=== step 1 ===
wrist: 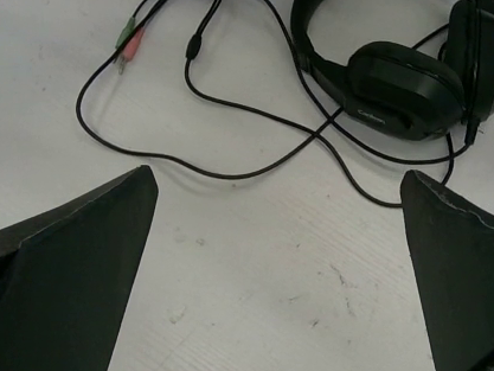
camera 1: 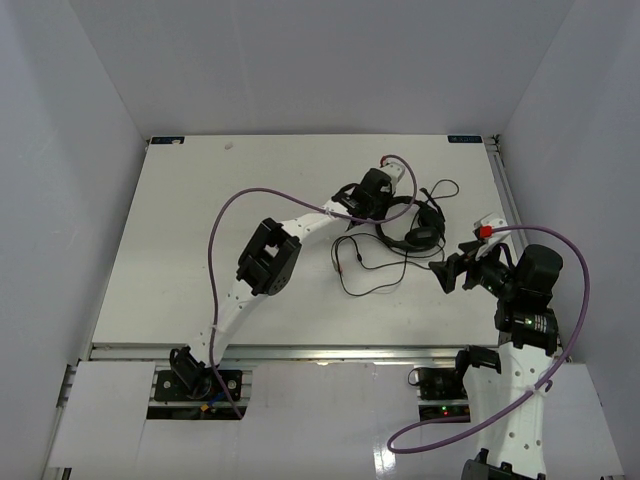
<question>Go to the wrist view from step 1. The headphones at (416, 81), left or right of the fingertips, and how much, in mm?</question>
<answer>83 mm to the right</answer>
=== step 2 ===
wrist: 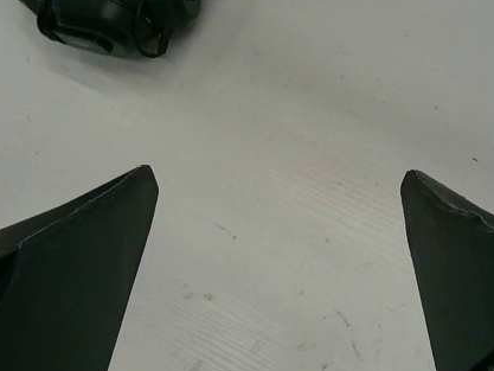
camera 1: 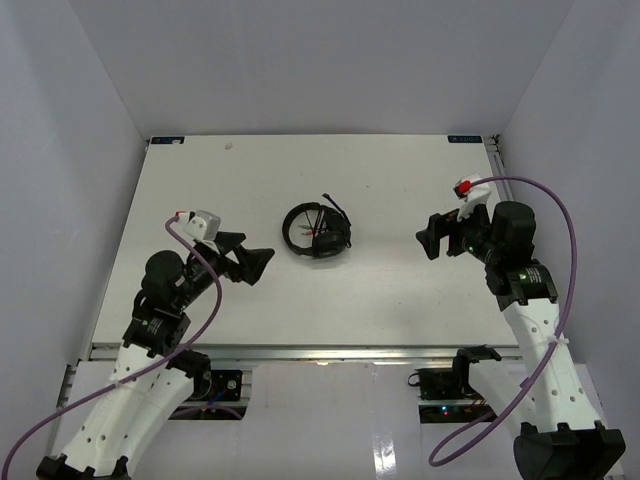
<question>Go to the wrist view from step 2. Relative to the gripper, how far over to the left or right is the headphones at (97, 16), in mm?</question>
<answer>145 mm to the left</answer>
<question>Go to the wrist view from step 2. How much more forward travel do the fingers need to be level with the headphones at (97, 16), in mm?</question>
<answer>Approximately 202 mm</answer>
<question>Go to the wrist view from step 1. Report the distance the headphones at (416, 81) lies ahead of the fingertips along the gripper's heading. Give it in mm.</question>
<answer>Approximately 134 mm</answer>
